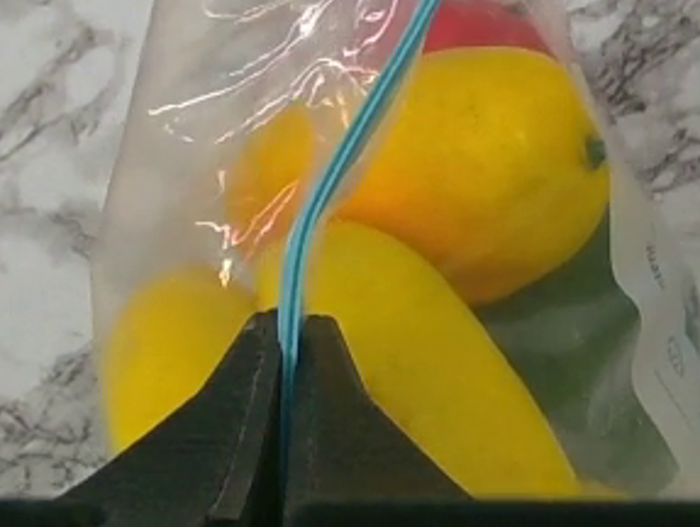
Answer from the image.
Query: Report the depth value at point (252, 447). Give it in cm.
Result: ~9.2 centimetres.
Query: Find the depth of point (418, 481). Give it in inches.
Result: ~3.3 inches.
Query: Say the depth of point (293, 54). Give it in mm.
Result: ~190 millimetres.
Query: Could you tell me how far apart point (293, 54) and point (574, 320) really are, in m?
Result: ~0.080 metres.
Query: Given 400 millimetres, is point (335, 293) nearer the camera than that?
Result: Yes.
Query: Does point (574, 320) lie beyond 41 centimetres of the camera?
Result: No.
